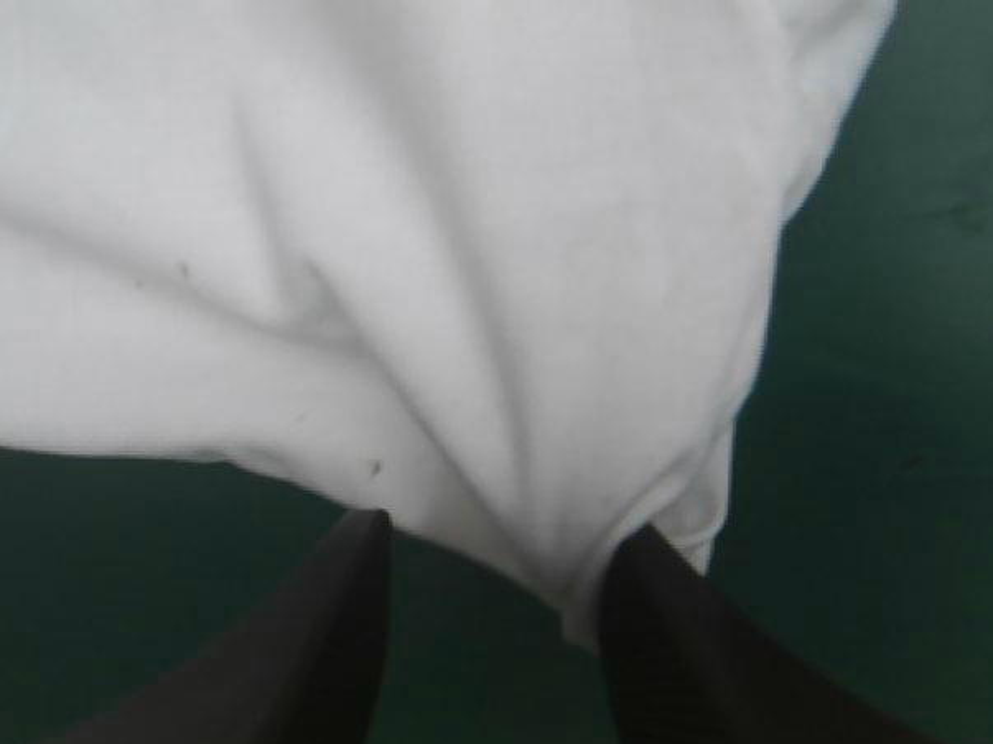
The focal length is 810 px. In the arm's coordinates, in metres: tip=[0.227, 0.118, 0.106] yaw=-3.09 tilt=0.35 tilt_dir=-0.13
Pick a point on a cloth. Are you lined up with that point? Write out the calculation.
Cloth: at (419, 259)
Where the gripper would land: (512, 543)
Offset right in the image ~ -0.022 m
Offset up in the image ~ 0.042 m
Image right, in the arm's axes = (cos(yaw), sin(yaw)) = (cos(-3.09), sin(-3.09)) = (-0.999, -0.052)
Image up, in the arm's axes = (-sin(yaw), cos(yaw)) = (0.052, -0.999)
Move = offset right * image right + offset up * image up = -0.022 * (-0.999, -0.052) + 0.042 * (0.052, -0.999) = (0.024, -0.041) m
Target = tip + move = (0.227, 0.118) + (0.024, -0.041) = (0.251, 0.077) m
Length of the move = sqrt(0.024**2 + (-0.041)**2) = 0.048 m
Lined up (within 0.02 m)? 0.048 >= 0.02, so no
